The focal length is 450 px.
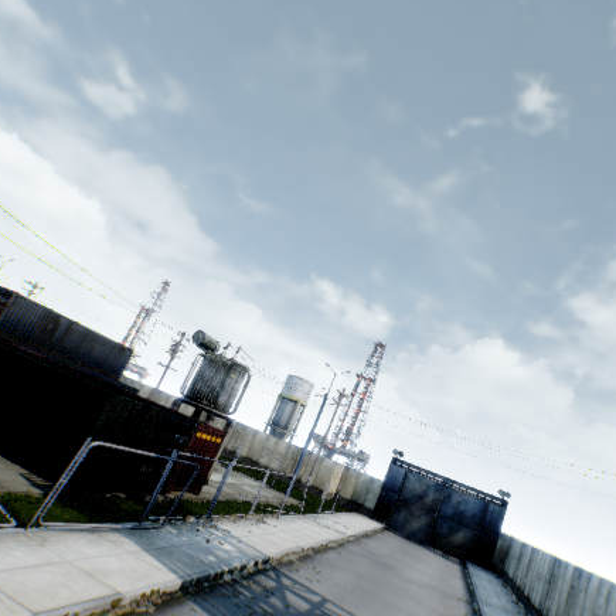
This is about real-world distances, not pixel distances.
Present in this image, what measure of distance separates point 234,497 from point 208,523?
8.06 metres

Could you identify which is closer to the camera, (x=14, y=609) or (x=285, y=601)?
(x=14, y=609)

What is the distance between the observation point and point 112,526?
1112cm

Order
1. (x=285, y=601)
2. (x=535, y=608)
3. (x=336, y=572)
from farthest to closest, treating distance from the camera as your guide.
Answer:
1. (x=535, y=608)
2. (x=336, y=572)
3. (x=285, y=601)

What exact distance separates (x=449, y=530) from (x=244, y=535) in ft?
97.9

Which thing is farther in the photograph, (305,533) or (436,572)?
(436,572)

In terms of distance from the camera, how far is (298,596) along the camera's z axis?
12.2 m

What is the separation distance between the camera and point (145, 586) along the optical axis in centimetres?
886

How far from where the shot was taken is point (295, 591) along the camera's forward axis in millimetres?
12633

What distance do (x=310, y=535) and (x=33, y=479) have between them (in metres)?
12.6

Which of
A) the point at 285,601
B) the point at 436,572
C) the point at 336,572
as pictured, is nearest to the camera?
the point at 285,601

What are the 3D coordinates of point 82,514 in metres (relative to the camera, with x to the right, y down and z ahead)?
(-5.79, 5.47, 11.83)

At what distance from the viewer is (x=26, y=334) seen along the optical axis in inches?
1284

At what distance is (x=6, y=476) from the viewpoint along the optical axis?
12.6 m

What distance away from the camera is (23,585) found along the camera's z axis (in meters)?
7.31

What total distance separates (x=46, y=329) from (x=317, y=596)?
95.2ft

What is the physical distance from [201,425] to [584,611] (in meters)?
16.4

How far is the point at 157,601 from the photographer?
8.90 metres

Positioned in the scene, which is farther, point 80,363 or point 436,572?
point 80,363

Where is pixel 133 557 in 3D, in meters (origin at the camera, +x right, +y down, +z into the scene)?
(-3.92, 5.75, 10.19)

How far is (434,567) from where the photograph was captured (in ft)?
90.6

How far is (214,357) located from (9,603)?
702 inches

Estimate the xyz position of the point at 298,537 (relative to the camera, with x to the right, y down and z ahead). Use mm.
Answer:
(-379, 10315, 19387)
